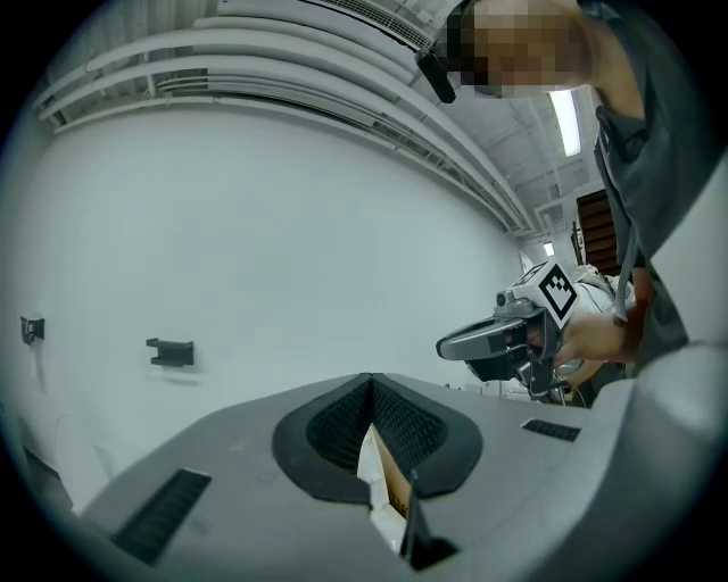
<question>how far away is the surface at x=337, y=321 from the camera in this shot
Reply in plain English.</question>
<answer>The surface at x=337, y=321 sits about 80.7 cm away.</answer>
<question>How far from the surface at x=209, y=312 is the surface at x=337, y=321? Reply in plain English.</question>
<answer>Roughly 55.2 cm in a straight line.</answer>
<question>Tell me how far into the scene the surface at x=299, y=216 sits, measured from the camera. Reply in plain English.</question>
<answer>Its depth is about 78.5 cm.</answer>
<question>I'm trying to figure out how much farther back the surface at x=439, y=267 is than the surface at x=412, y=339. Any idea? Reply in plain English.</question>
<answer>Roughly 24.2 cm.</answer>
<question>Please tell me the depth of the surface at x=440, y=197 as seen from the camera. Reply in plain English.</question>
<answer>Estimated at 146.3 cm.</answer>
